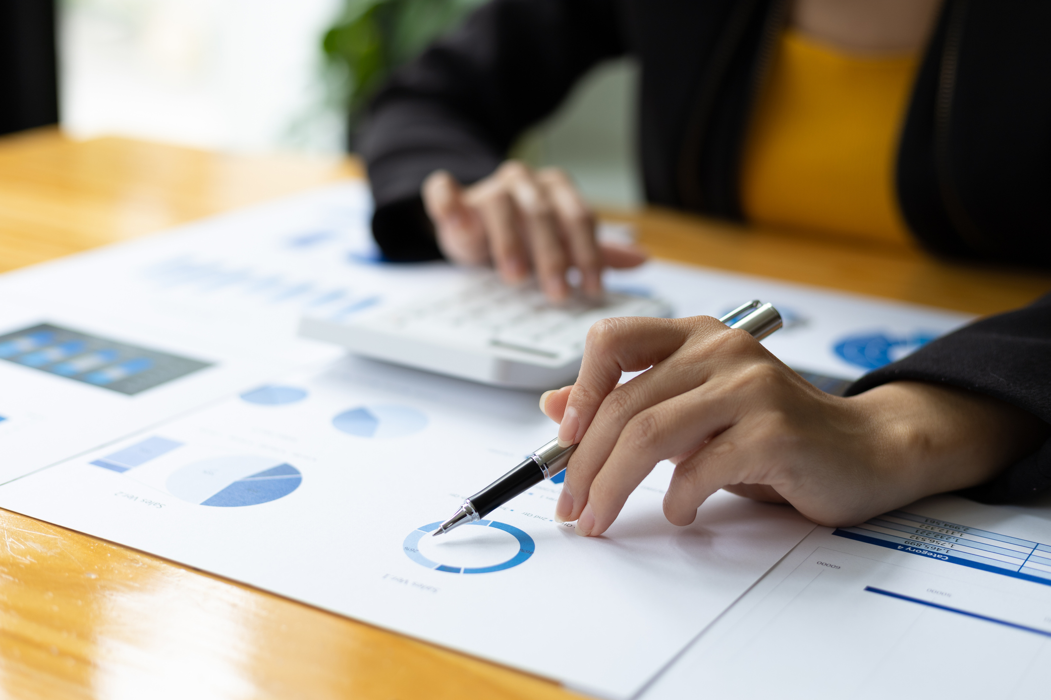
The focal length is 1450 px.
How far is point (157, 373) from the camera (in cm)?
54.6
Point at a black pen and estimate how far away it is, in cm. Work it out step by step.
Position in the image: (560, 457)
Edge pixels: (431, 535), (771, 305)
Apparent span = √((771 - 431)² + (535 - 305)²) = 410 px
Real span ≈ 12.6 cm
Distance = focal length × real span / apparent span = 1450 × 12.6 / 410 = 44.6 cm
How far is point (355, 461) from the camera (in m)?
0.47
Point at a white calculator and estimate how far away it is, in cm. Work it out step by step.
Position in the image: (482, 330)
Edge pixels: (303, 334), (669, 315)
Apparent span = √((669 - 303)² + (334 - 315)²) = 366 px
Real span ≈ 14.2 cm
Distance = focal length × real span / apparent span = 1450 × 14.2 / 366 = 56.3 cm
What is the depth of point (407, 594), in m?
0.40
